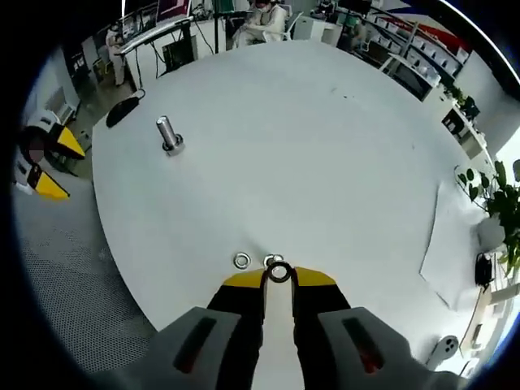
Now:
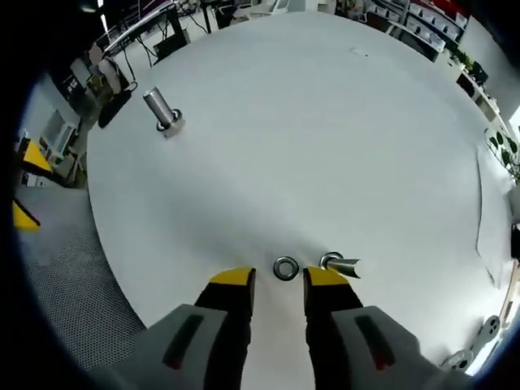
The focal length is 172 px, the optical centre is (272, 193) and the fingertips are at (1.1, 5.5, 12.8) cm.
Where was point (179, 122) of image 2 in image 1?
[180, 145]
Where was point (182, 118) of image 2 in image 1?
[183, 142]
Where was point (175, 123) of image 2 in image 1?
[177, 146]
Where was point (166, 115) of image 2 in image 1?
[172, 139]
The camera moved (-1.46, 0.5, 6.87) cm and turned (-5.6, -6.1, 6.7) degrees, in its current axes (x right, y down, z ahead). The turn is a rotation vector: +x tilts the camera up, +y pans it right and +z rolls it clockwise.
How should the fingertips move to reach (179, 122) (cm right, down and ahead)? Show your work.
Same point in image 1: (180, 145)
Lens distortion: too large to triangulate
Depth by eye ≈ 17.1 cm
Right of the camera ≈ -11.2 cm
Down from the camera ≈ -8.5 cm
Offset = (right, down, depth) − fingertips = (-11.2, -8.5, 17.1) − (1.1, 5.5, 12.8) = (-12.3, -14.0, 4.3) cm
Would closing now pinch that exact spot? no
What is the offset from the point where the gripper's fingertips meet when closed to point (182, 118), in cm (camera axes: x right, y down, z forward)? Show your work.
Same point in image 1: (183, 142)
Lens distortion: too large to triangulate
Depth by eye ≈ 17.6 cm
Right of the camera ≈ -11.1 cm
Down from the camera ≈ -9.3 cm
Offset = (right, down, depth) − fingertips = (-11.1, -9.3, 17.6) − (1.1, 5.5, 12.8) = (-12.2, -14.8, 4.8) cm
Would closing now pinch that exact spot? no
